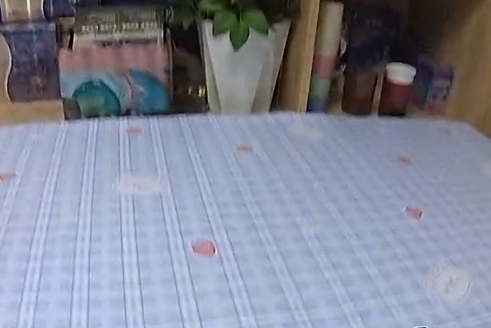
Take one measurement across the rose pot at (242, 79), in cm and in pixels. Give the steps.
True span ≈ 14.2 cm
Edges: (205, 67), (280, 67)
Span in the image = 280 - 205 = 75 px
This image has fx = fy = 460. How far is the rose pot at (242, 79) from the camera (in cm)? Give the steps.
Distance from the camera = focal length * true span / span in the image = 460 * 14.2 / 75 = 87.1 cm
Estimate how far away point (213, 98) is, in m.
0.887
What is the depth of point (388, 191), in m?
0.633
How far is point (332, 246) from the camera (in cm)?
51.8
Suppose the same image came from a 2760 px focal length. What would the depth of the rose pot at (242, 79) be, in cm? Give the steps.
Distance from the camera = focal length * true span / span in the image = 2760 * 14.2 / 75 = 522.6 cm
